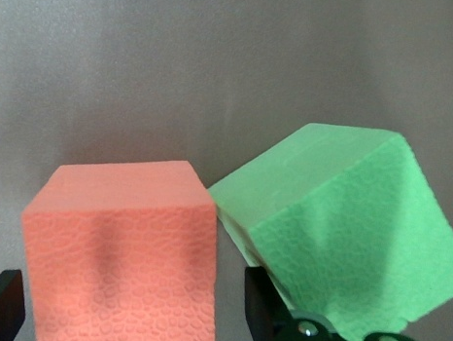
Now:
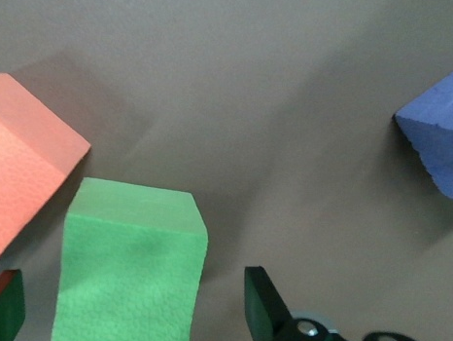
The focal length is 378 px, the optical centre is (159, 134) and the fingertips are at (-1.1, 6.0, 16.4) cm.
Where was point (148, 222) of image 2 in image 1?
[327, 172]
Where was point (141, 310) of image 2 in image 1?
[404, 264]
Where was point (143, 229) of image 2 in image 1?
[334, 181]
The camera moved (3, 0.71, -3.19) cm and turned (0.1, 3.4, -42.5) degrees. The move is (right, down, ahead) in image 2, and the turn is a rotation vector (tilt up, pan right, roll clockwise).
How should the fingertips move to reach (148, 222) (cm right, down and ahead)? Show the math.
Match in image 1: (327, 172)
Lens distortion: small
Corrected for the turn = (327, 172) rotated by (-0.1, -3.4, 42.5) degrees = (235, 266)
Parallax in x = 235 - 148 = 87 px
Pixels from centre = 235 - 159 = 76 px
Depth = (focal length · move right - pixels from centre · move ahead) / parallax = (378 · 3 - 76 · (-3.19)) / 87 = (1134 - (-242.44)) / 87 = 1376.44 / 87 = 15.8 cm
Right of the camera = (x - centre x) · depth / focal length = (148 - 159) · 15.8 / 378 = -0.5 cm
Down from the camera = (y - centre y) · depth / focal length = (222 - 134) · 15.8 / 378 = 3.7 cm
From the fingertips = (right, down, depth) - fingertips = (-0.5, 3.7, 15.8) - (-1.1, 6.0, 16.4) = (0.6, -2.3, -0.6) cm
Between the fingers? no
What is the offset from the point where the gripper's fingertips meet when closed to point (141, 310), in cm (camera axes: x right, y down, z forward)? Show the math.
Match in image 1: (404, 264)
Lens distortion: small
Corrected for the turn = (404, 264) rotated by (-0.1, -3.4, 42.5) degrees = (229, 382)
Parallax in x = 229 - 141 = 88 px
Pixels from centre = 229 - 159 = 70 px
Depth = (focal length · move right - pixels from centre · move ahead) / parallax = (378 · 3 - 70 · (-3.19)) / 88 = (1134 - (-223.3)) / 88 = 1357.3 / 88 = 15.4 cm
Right of the camera = (x - centre x) · depth / focal length = (141 - 159) · 15.4 / 378 = -0.7 cm
Down from the camera = (y - centre y) · depth / focal length = (310 - 134) · 15.4 / 378 = 7.2 cm
From the fingertips = (right, down, depth) - fingertips = (-0.7, 7.2, 15.4) - (-1.1, 6.0, 16.4) = (0.4, 1.2, -1.0) cm
Between the fingers? maybe
